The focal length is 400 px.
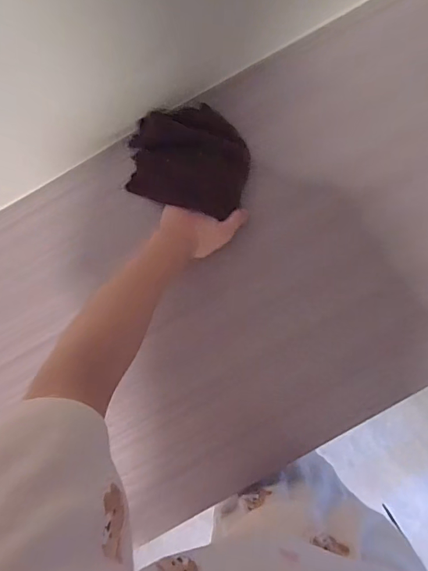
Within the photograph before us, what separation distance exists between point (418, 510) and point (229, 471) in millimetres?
979

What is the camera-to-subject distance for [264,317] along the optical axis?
0.501m

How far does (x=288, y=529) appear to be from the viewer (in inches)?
14.59

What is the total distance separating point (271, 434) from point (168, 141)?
379 millimetres

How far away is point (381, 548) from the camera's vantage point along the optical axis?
0.359m

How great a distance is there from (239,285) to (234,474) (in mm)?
224

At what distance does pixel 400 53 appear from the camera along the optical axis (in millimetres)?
534

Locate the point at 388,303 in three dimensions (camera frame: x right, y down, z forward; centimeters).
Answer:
(21.1, 2.1, 49.0)

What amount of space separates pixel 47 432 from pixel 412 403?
1.170 m

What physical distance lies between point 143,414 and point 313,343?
0.716 feet

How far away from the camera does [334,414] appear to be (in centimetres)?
47.1

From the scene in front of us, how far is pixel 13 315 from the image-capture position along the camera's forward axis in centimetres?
51.8

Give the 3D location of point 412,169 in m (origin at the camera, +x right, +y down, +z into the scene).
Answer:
(0.254, -0.149, 0.519)

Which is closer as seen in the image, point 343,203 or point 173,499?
point 173,499

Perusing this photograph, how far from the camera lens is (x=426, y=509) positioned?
115.8 cm

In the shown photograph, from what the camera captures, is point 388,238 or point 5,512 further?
point 388,238

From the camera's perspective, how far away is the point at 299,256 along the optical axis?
508 mm

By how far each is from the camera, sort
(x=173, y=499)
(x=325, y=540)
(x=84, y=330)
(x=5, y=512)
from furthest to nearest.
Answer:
(x=173, y=499) > (x=325, y=540) > (x=84, y=330) > (x=5, y=512)

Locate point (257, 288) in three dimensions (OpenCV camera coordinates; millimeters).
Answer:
(55, 3, 502)

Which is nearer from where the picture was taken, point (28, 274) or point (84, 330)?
point (84, 330)

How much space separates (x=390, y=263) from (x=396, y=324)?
79mm

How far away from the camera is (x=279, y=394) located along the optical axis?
490 millimetres

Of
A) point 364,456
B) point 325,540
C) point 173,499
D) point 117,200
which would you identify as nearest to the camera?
point 325,540
